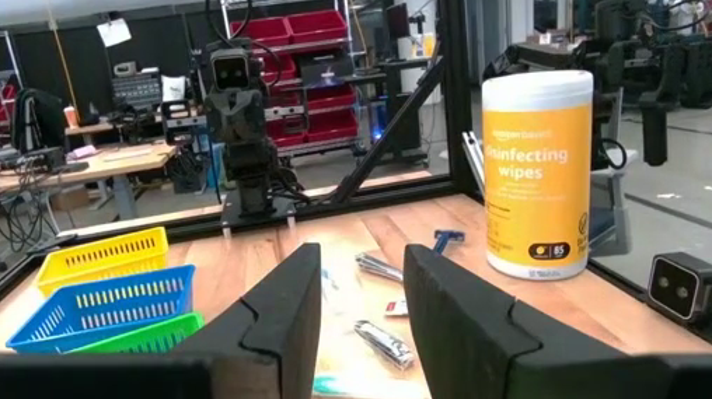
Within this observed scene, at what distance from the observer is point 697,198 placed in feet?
8.96

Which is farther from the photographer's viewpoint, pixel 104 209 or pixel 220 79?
pixel 104 209

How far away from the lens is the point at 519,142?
1.470ft

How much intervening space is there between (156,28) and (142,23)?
13.4 cm

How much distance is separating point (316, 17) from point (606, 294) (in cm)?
424.8

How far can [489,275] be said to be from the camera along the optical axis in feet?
1.73

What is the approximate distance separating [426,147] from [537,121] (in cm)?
413.1

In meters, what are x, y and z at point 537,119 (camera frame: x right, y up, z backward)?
(0.169, 0.075, -0.435)

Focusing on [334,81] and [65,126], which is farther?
[334,81]

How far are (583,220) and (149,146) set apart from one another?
2296 mm

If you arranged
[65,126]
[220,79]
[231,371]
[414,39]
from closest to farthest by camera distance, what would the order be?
[231,371] < [220,79] < [65,126] < [414,39]

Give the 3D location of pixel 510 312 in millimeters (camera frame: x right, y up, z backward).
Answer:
(24, -17, -72)

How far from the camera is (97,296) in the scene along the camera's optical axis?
0.48 metres

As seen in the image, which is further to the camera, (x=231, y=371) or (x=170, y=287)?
(x=170, y=287)

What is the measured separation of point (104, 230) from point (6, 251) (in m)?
3.18

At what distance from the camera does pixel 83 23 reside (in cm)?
394.8

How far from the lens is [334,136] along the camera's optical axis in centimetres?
460.6

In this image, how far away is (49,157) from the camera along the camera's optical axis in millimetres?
1909

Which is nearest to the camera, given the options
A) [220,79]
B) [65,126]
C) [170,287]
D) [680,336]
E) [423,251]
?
[423,251]

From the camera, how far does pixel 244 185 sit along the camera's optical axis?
0.74m

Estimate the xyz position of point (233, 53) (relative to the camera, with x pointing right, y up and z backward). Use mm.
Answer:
(-157, 186, -563)

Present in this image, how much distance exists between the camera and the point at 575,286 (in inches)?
19.00

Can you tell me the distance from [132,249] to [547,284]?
533 millimetres
